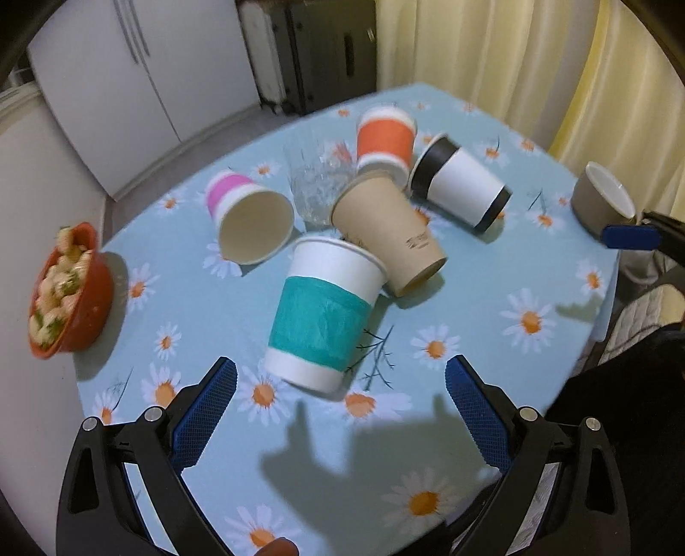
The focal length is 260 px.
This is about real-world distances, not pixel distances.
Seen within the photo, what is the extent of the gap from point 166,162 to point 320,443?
1567 millimetres

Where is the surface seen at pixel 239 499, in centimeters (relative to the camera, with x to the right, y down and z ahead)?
(-8.1, 16.8, 14.4)

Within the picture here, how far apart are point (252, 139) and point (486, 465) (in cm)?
139.8

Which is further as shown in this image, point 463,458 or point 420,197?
point 420,197

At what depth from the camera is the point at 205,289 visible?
0.759ft

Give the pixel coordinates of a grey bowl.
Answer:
(600, 200)

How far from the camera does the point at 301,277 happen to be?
0.510 feet

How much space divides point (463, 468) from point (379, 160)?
10.66 inches

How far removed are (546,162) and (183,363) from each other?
562 millimetres

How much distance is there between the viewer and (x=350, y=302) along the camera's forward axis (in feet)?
0.509

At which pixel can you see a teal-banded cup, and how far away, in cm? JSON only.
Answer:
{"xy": [325, 316], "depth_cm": 14.9}

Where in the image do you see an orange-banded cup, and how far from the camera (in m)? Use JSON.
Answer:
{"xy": [385, 141], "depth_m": 0.231}

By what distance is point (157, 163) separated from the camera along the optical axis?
106.9 cm

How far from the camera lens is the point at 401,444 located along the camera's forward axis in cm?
16.3

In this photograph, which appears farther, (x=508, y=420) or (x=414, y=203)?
(x=414, y=203)

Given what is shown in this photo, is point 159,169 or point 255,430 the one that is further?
point 159,169

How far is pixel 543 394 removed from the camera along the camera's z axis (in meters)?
0.165

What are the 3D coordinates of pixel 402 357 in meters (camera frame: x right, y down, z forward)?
(0.045, 0.054, 0.194)

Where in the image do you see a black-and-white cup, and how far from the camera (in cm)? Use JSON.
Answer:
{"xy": [463, 183], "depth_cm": 20.7}

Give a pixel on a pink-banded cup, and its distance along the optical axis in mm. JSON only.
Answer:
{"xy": [248, 218], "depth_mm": 202}

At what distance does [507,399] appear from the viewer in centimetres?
7.2

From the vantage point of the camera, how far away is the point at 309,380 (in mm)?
145

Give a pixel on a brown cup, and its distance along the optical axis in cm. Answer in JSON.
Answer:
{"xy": [385, 231], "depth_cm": 18.1}
